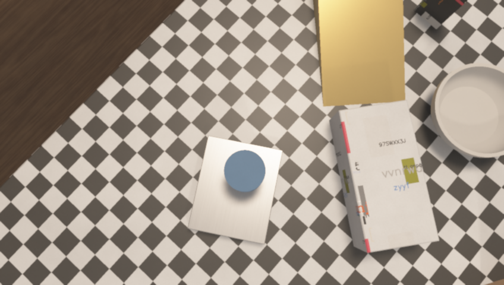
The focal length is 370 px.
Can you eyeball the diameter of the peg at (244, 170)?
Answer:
~3.3 centimetres
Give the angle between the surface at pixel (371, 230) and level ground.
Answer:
~0°
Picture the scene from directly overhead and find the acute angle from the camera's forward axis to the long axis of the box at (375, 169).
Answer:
~9°
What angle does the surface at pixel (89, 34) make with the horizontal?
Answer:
~90°
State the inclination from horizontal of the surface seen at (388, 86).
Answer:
~14°
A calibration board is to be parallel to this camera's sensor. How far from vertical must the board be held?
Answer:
~81°
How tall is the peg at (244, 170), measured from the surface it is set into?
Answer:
~3.2 centimetres
